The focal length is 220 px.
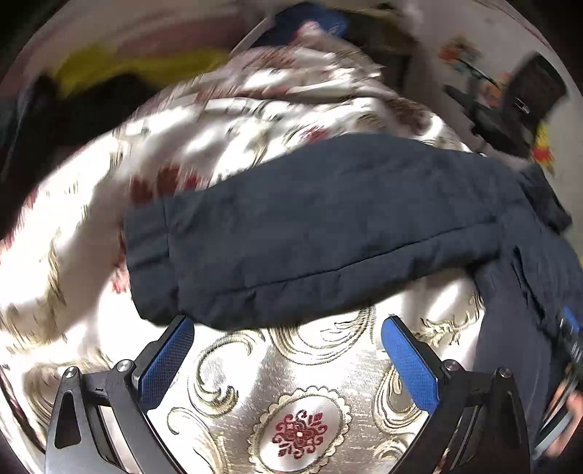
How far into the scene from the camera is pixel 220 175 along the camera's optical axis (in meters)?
0.226

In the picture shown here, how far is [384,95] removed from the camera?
307mm

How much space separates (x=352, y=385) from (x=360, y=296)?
66 millimetres

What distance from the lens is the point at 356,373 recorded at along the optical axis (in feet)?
0.455

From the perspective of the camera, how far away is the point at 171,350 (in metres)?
0.083

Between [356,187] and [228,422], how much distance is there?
22.1 centimetres

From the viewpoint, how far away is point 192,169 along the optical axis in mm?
220

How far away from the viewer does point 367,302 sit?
0.173 m

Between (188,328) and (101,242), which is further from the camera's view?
(101,242)

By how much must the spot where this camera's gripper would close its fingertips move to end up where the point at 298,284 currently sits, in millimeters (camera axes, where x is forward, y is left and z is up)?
(28, -7, 13)

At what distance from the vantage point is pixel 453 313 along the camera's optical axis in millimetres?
176

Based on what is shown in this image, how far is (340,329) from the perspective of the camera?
0.523 ft

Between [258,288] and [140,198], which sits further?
[140,198]

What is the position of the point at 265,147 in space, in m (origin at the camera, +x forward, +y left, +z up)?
(0.241, 0.027, 0.125)

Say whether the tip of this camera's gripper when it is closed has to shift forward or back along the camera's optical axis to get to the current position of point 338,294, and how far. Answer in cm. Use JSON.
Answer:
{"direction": "forward", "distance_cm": 2.5}

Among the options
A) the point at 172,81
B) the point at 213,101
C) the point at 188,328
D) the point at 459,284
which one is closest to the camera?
the point at 188,328

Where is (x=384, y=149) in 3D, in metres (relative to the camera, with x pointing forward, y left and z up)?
(0.234, -0.116, 0.126)

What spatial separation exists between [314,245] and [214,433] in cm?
15.9

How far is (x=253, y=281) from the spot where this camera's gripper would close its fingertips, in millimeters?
40

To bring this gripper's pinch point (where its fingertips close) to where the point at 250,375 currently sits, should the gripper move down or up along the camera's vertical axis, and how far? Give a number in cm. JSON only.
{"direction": "down", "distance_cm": 5.1}

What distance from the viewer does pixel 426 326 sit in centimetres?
16.7

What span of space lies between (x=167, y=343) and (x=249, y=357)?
3.18 inches

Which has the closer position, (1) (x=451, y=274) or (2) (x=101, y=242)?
(2) (x=101, y=242)

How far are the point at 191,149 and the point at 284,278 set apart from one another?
0.186 meters

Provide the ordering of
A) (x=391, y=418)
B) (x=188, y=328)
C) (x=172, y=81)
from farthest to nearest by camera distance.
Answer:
(x=172, y=81) > (x=391, y=418) > (x=188, y=328)

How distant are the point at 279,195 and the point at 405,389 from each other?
7.83 inches

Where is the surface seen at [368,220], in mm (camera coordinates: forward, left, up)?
(180, -67, 28)
